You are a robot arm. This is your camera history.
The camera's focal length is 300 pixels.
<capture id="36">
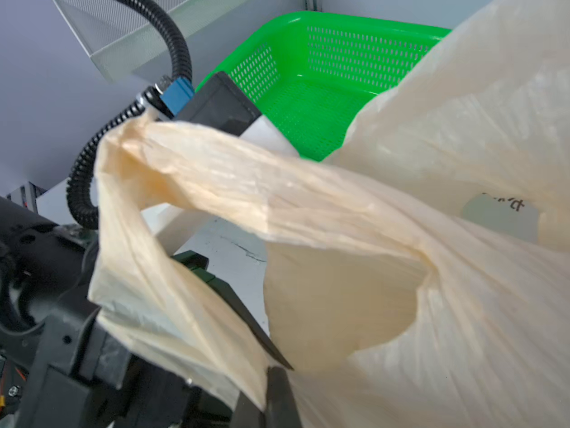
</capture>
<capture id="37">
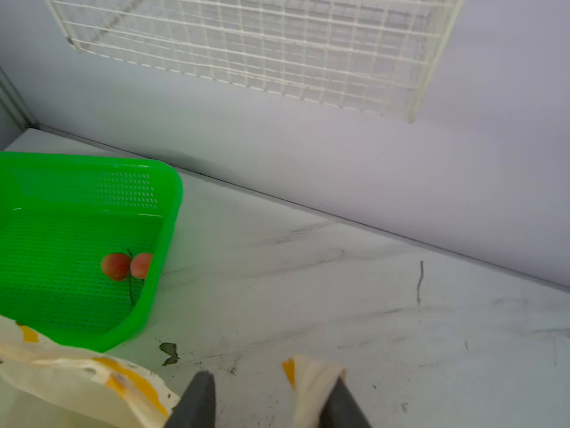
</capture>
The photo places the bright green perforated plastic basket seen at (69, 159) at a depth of 17.7 in.
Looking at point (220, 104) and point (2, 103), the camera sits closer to point (220, 104).
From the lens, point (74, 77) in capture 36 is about 20.2 in away.
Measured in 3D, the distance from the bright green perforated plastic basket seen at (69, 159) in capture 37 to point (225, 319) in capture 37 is 13.2 in.
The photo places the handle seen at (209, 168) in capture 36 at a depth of 3.8 in.
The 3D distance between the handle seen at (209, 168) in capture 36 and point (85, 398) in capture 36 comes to 3.0 in.
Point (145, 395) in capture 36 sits 4.5 in from the camera.
